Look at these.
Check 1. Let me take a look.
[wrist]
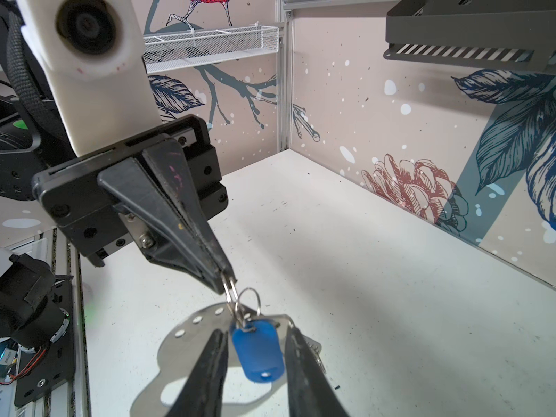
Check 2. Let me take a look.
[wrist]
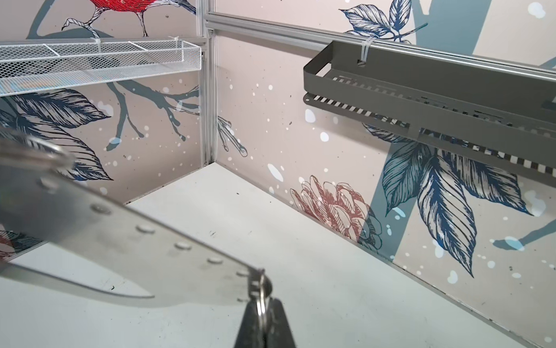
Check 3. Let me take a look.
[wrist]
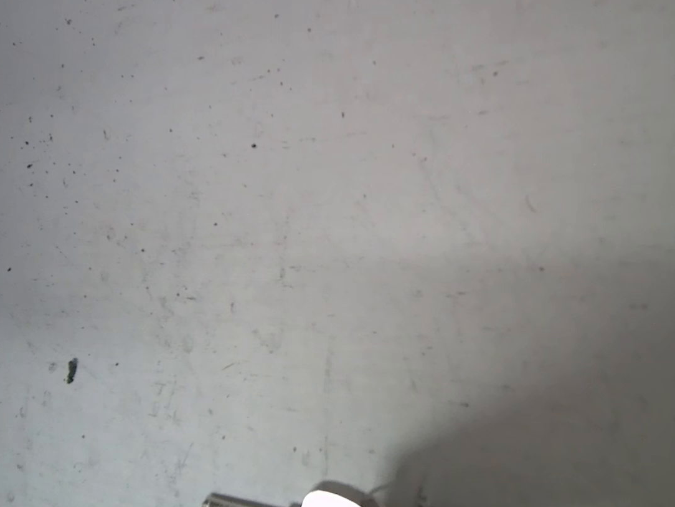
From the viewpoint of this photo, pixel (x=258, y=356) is 5 inches away.
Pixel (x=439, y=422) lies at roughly 4 inches from the camera.
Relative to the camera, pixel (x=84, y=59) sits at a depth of 7 inches.
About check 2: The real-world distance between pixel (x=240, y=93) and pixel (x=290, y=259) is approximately 18 inches.
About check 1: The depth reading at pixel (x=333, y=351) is 15 inches.
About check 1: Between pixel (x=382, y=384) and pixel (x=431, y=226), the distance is 14 inches.
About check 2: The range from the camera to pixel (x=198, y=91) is 32 inches.
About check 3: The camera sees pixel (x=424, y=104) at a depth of 4 inches.
